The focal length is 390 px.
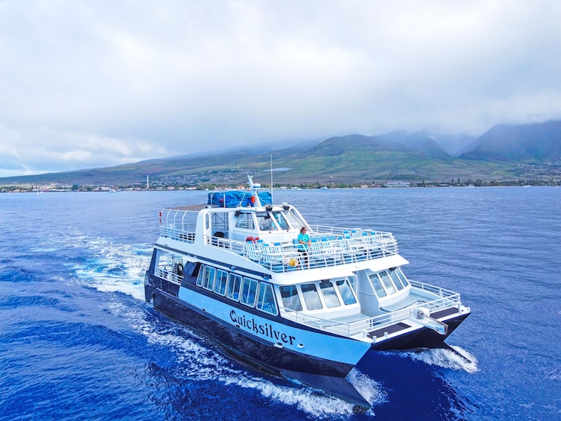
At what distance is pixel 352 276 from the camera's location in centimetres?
1806

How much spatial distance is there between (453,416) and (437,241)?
34.3 meters

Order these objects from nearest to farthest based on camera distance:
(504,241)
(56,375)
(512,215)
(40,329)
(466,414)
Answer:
1. (466,414)
2. (56,375)
3. (40,329)
4. (504,241)
5. (512,215)

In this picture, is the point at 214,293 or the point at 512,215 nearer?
the point at 214,293

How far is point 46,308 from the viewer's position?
86.1 ft

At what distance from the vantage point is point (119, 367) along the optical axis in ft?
61.3

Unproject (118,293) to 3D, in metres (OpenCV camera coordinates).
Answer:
(-12.36, 6.35, 29.56)

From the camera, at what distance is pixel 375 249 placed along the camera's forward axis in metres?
19.0

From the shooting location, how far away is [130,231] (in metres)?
60.0

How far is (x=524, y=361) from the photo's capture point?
18.4 m

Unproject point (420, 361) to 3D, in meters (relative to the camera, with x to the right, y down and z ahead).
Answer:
(6.67, 7.21, 18.50)

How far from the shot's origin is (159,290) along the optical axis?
25.4 meters

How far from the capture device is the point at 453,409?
49.5ft

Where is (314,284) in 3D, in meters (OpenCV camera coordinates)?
(1.45, 3.19, 16.78)

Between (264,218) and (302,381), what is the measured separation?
902 cm

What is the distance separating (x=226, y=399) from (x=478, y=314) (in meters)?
16.6

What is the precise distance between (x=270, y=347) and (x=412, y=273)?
1974cm

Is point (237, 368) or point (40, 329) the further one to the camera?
point (40, 329)

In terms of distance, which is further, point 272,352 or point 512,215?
point 512,215

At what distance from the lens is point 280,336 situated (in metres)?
16.0

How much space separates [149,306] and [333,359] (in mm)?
16688

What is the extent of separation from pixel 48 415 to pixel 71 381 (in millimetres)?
2428

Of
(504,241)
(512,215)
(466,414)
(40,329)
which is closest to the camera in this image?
(466,414)
